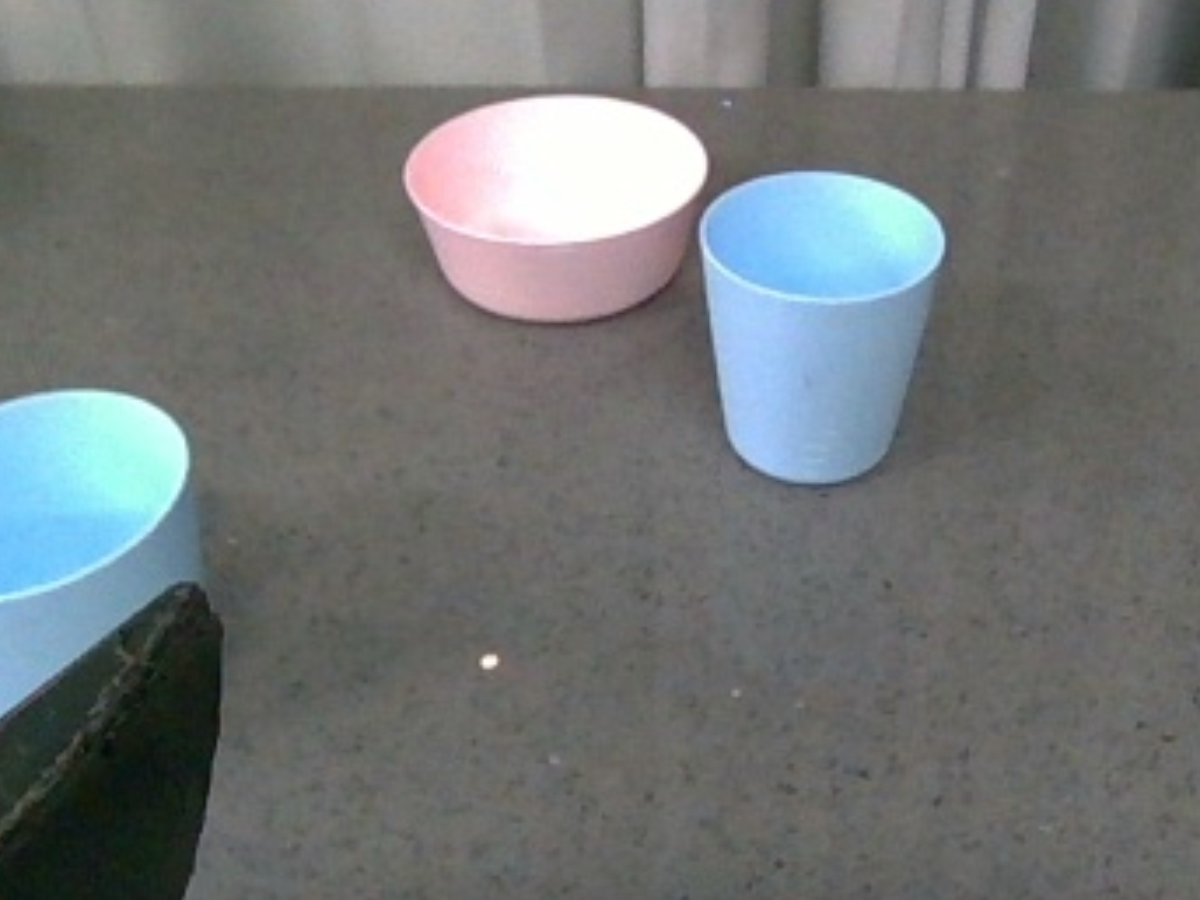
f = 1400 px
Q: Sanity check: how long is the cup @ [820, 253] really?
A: about 10.5 cm
